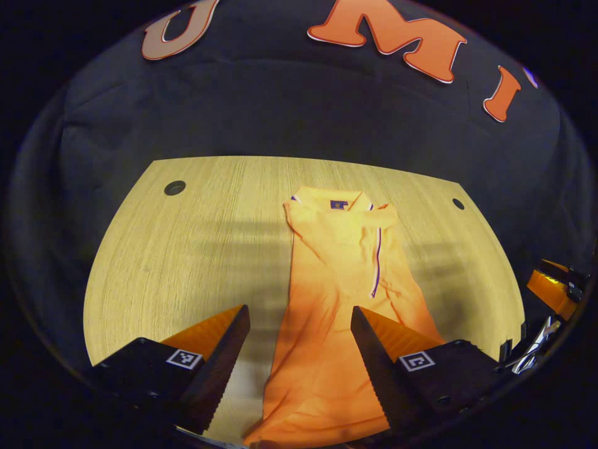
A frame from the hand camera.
Operator: Could you check if the orange polo shirt near (333, 293) is closer to the camera than 20 cm?
Robot: No
Operator: Is the gap between the camera and the wooden table near (184, 249) smaller than 70 cm?
Robot: Yes
Operator: Which sits closer to the camera, the spot at pixel (163, 241) or the spot at pixel (250, 338), in this frame? Use a full sentence.
Robot: For the spot at pixel (163, 241) versus the spot at pixel (250, 338), closer to the camera is the spot at pixel (250, 338).
Operator: What is the distance between the orange polo shirt near (333, 293) and the spot at pixel (163, 241), measured point to point? Measure in cm. Use a full sentence.
Robot: The vector from the orange polo shirt near (333, 293) to the spot at pixel (163, 241) has a length of 33.0 cm.
